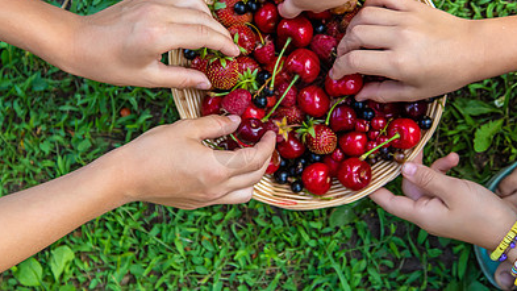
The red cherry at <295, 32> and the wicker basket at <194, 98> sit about 8.8 cm from each other.
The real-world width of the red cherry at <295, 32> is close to 2.5 cm.
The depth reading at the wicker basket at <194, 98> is 59.1 cm.
